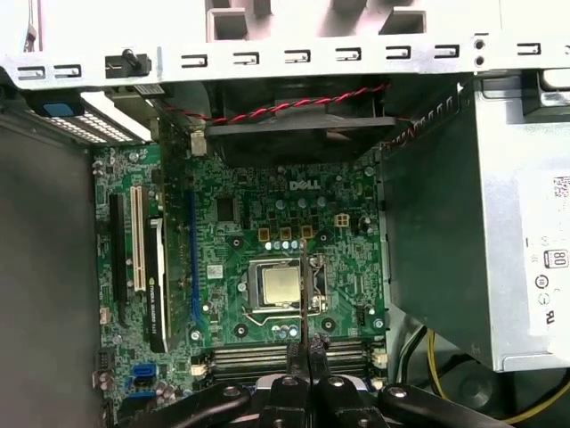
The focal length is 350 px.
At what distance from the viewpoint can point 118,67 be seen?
14.9 centimetres

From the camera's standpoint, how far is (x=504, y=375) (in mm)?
312

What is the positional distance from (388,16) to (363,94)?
177mm

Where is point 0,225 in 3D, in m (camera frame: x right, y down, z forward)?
(-0.165, 0.004, 0.202)

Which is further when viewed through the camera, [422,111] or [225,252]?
[225,252]

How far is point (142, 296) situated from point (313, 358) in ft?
0.683

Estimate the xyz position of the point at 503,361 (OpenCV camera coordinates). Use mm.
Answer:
(103, 68, 165)

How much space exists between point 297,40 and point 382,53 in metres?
0.037

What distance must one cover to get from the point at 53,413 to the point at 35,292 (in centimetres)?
8.5

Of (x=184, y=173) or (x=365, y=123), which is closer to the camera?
(x=365, y=123)

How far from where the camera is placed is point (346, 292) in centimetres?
30.5

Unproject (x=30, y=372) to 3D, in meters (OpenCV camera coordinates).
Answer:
(-0.159, 0.096, 0.218)

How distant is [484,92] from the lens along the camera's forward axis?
168mm

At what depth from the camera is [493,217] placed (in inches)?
6.57

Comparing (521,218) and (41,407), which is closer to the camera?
(521,218)

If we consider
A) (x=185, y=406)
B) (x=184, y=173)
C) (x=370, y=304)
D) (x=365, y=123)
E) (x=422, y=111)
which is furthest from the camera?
(x=370, y=304)

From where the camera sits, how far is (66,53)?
0.147 m

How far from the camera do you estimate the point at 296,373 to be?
0.423 ft

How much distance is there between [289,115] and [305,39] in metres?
0.033

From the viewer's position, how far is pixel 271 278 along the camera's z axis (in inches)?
11.74

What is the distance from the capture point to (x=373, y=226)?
30.8 cm

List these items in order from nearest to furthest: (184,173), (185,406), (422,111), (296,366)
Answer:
(185,406)
(296,366)
(422,111)
(184,173)

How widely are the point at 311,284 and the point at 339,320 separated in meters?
0.040
